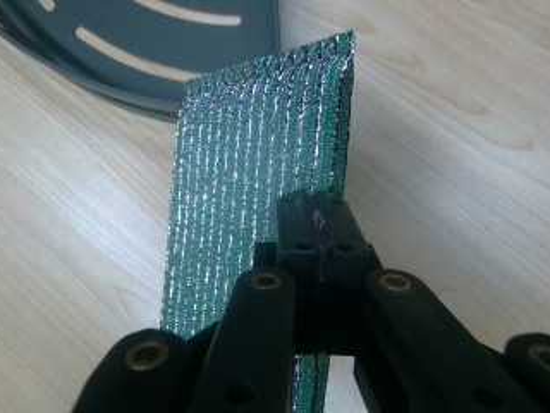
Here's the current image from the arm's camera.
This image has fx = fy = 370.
- Depth-wise, the spot at pixel (413, 40) or the spot at pixel (492, 367): which comes first?
[A] the spot at pixel (492, 367)
[B] the spot at pixel (413, 40)
- [A] the spot at pixel (492, 367)
- the depth at the spot at pixel (19, 243)?
[A] 9.2 inches
[B] 5.1 inches
- [A] 9.2 inches
- Where along the depth axis is the spot at pixel (102, 31), counting from the camera?
[A] 23.1 inches
[B] 14.8 inches
[C] 9.4 inches
[D] 36.1 inches
- [C] 9.4 inches
